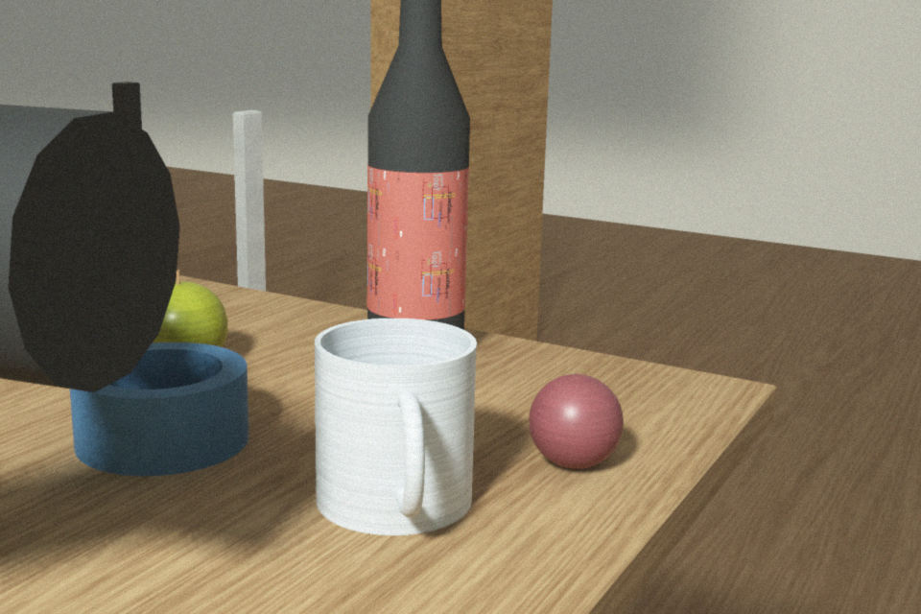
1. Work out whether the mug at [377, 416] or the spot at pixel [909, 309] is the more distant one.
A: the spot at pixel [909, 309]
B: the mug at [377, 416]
A: the spot at pixel [909, 309]
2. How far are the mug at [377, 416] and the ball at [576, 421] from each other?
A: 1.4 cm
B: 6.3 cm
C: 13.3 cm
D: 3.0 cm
C: 13.3 cm
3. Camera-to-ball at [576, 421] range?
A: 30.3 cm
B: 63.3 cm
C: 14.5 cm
B: 63.3 cm
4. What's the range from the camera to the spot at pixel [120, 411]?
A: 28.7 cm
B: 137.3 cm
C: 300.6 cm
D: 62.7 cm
D: 62.7 cm
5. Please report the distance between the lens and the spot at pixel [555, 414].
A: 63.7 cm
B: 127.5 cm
A: 63.7 cm
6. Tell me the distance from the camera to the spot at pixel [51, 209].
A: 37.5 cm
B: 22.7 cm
A: 37.5 cm
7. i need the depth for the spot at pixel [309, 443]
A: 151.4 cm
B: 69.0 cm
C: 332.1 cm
B: 69.0 cm
